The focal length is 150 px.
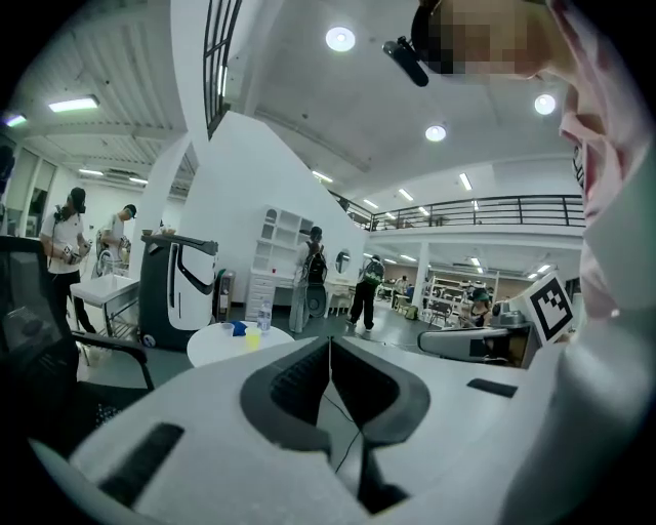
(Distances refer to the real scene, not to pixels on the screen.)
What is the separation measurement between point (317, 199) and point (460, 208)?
190.72 inches

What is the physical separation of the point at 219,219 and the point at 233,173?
849mm

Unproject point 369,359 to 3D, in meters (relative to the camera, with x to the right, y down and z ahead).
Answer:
(0.021, 0.050, 0.069)

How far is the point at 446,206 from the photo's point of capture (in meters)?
4.531

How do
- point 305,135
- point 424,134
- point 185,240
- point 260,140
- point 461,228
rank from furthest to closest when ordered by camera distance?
point 305,135
point 424,134
point 461,228
point 260,140
point 185,240

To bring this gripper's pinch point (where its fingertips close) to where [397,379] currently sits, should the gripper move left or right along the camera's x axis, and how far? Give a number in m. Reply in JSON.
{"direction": "right", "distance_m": 0.022}

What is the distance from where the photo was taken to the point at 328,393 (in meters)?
1.067

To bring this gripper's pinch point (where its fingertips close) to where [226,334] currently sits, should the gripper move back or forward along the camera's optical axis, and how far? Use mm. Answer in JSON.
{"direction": "forward", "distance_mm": 503}

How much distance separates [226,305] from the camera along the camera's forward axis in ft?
5.929

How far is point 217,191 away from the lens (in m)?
2.131

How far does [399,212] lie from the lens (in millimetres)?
5817

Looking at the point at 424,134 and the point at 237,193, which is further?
the point at 424,134

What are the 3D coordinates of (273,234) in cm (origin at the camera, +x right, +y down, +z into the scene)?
(-91.6, -44.5, 251.0)

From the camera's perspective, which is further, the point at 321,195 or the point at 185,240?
the point at 321,195

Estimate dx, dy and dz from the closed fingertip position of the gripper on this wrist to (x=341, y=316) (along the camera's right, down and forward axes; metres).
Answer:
(0.312, 1.188, 3.198)

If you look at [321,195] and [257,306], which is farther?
[321,195]

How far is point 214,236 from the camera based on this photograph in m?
2.177

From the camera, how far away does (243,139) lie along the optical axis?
2231mm

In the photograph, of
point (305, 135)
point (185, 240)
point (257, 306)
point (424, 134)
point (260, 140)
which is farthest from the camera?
point (305, 135)

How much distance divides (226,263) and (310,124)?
5.707m

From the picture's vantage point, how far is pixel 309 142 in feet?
17.641

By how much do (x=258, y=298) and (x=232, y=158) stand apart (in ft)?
8.100

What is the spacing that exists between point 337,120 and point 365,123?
0.966 m

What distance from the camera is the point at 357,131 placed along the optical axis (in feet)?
15.096

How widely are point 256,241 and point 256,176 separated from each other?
120.7 cm

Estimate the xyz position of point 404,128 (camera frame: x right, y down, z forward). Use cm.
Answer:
(256.1, -440.0, 388.7)

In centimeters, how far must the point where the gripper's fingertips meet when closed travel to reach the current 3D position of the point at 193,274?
151.6
